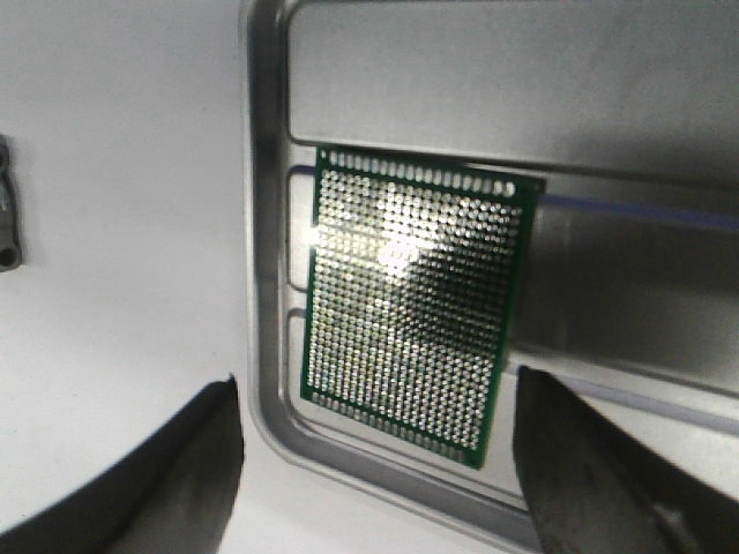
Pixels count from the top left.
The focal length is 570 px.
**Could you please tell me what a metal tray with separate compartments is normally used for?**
It is normally used to hold food or small items in separate sections.

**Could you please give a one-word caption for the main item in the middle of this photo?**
Perfboard

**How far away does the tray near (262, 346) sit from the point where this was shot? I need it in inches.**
7.1 inches.

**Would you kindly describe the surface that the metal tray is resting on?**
The tray is resting on a plain, pale surface.

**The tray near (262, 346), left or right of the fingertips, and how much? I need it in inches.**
Just about 1.4 inches to the left.

